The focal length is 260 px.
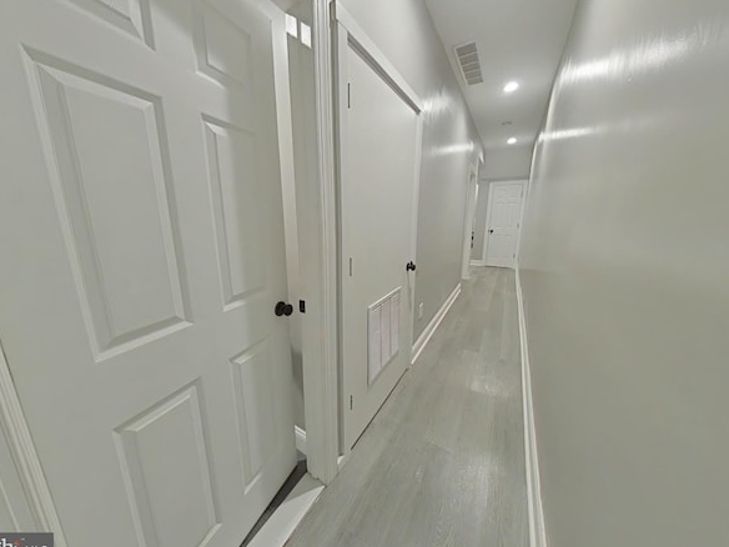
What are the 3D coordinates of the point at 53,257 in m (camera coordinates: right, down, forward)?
(-0.63, -0.03, 0.51)

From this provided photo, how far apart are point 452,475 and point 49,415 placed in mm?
1613

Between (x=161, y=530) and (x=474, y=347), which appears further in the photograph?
(x=474, y=347)

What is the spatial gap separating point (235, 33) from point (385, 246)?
116 centimetres

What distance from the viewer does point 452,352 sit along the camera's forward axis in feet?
8.68

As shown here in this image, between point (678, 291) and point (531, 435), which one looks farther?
point (531, 435)

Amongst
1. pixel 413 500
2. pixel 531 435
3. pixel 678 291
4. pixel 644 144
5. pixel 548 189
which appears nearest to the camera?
pixel 678 291

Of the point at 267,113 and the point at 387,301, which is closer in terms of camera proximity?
the point at 267,113

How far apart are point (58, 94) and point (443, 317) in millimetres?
3521

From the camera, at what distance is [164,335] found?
72 centimetres

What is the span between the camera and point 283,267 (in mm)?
1144

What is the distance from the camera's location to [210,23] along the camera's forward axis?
2.46 ft

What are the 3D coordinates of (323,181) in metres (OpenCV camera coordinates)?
(-0.17, -0.37, 1.05)

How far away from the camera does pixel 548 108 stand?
3.41 metres

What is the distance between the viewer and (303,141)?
102 cm

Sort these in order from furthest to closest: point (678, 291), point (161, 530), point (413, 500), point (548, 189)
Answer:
point (548, 189)
point (413, 500)
point (161, 530)
point (678, 291)

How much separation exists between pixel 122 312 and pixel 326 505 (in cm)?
124

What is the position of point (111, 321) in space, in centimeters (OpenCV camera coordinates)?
(-60, 11, 61)

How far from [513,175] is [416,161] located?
5.58 meters

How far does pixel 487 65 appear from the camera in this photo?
2760 millimetres

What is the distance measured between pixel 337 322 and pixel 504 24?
2.80m

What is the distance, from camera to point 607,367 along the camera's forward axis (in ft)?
2.32

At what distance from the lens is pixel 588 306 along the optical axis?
901 millimetres
